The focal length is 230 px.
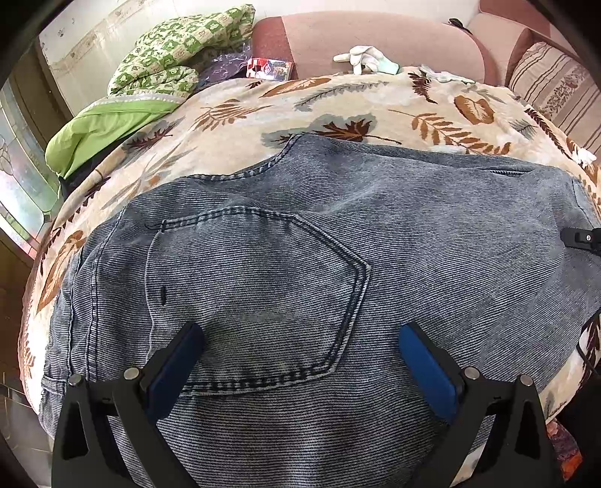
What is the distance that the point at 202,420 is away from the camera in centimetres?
7.7

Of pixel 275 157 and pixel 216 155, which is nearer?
pixel 275 157

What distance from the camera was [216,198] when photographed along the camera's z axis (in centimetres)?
14.8

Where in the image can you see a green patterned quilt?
[168, 55]

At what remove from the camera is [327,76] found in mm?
430

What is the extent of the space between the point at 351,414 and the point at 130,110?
59.6 cm

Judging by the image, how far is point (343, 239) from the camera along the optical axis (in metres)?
0.133

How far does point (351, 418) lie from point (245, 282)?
83mm

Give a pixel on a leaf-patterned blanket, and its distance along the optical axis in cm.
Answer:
[338,102], 29.9 cm

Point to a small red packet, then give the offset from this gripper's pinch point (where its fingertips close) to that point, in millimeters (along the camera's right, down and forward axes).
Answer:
(268, 69), offset (-78, -510, 300)

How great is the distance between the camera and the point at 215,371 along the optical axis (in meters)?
0.091

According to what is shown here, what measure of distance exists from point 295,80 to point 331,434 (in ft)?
2.028

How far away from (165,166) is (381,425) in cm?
35.5

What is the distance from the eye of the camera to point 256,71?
43.9 cm

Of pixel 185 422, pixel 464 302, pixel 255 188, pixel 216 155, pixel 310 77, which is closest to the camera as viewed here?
pixel 185 422

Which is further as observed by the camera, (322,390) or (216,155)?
(216,155)

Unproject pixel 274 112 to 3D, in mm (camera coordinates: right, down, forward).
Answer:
(-40, -226, 304)

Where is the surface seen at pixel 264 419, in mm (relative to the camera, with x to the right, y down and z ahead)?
(-15, 68, 80)

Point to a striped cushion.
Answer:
(554,83)

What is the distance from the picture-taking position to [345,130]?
9.52 inches

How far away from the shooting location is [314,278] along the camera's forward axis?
0.121 m
